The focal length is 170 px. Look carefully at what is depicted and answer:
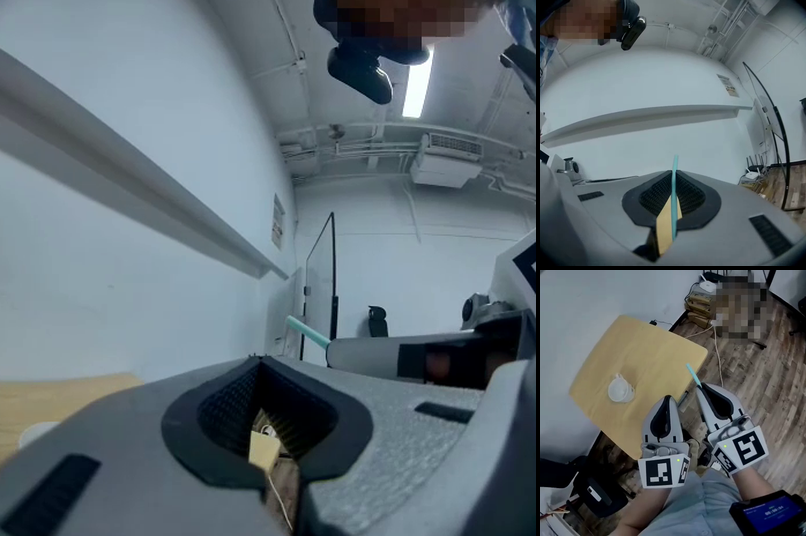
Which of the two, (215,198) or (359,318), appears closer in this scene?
(215,198)

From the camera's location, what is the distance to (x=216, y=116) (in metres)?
0.793

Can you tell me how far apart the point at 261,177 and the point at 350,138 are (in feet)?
5.235

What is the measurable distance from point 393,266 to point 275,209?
5.567ft

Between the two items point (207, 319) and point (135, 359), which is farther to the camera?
point (207, 319)

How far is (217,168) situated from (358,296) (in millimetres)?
2139

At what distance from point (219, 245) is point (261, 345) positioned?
109.7cm

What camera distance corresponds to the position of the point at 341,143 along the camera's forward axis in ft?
6.514

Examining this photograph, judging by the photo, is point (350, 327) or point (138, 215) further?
point (350, 327)

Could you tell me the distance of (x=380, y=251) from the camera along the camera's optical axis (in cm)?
214.5

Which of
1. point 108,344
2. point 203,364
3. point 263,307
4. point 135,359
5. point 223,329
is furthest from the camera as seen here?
point 263,307

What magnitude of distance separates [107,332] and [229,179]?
3.172ft

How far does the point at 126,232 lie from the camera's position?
547 mm

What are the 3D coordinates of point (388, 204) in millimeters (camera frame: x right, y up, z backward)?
(1761, 919, -2205)

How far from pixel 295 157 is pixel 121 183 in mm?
2306

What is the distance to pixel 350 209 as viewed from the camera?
239.0 cm

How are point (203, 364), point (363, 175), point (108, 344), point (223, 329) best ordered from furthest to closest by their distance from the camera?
point (363, 175) > point (223, 329) > point (203, 364) > point (108, 344)

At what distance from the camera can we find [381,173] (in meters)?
2.242

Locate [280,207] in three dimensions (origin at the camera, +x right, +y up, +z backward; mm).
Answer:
(152, 744, -2072)

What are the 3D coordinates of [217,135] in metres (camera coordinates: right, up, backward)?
(-0.272, 0.747, -0.820)

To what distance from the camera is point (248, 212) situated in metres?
1.199

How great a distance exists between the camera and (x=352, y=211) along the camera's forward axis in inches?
93.45

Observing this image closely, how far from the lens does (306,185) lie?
8.855 ft
